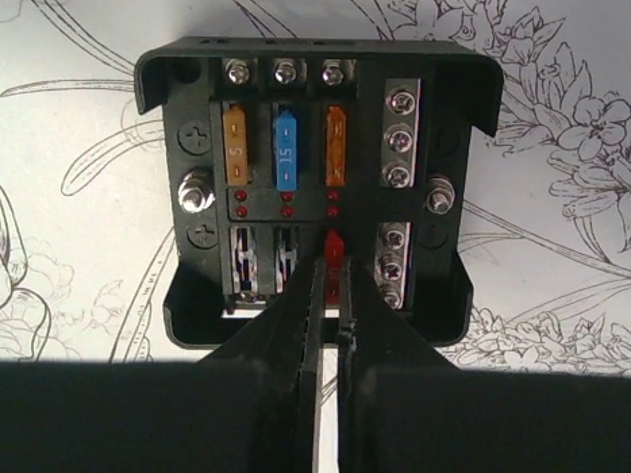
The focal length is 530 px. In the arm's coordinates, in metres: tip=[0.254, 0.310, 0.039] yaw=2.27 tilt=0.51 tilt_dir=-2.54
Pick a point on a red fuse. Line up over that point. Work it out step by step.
Red fuse: pixel (335, 249)
Spot straight below the gripper: (315, 225)
Gap right in the image ≈ 0.005 m
Gap up in the image ≈ 0.008 m, after correcting for the viewing angle (in raw pixels, the point is below the landing spot)
Image right, in the arm's axes = (cos(yaw), sin(yaw)) = (cos(2.27), sin(2.27)) = (-0.644, 0.765)
Image up, in the arm's axes = (-sin(yaw), cos(yaw)) = (-0.765, -0.644)
Move = gap right × image right + gap up × image up = 0.005 × (-0.644, 0.765) + 0.008 × (-0.765, -0.644) = (-0.009, -0.001) m
Goal = tip + move = (0.254, 0.310) + (-0.009, -0.001) = (0.245, 0.309) m
Length of the move = √((-0.009)² + (-0.001)²) = 0.009 m
Lined up already (within 0.02 m)? 0.009 < 0.02, so yes
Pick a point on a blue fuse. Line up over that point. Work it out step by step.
Blue fuse: pixel (287, 123)
Spot straight below the gripper: (315, 225)
Gap right in the image ≈ -0.007 m
Gap up in the image ≈ 0.041 m
Image right, in the arm's axes = (cos(yaw), sin(yaw)) = (cos(2.27), sin(2.27)) = (-0.644, 0.765)
Image up, in the arm's axes = (-sin(yaw), cos(yaw)) = (-0.765, -0.644)
Move = gap right × image right + gap up × image up = -0.007 × (-0.644, 0.765) + 0.041 × (-0.765, -0.644) = (-0.027, -0.032) m
Goal = tip + move = (0.254, 0.310) + (-0.027, -0.032) = (0.227, 0.278) m
Length of the move = √((-0.027)² + (-0.032)²) = 0.042 m
Lined up already (within 0.02 m)? 0.042 ≥ 0.02, so no
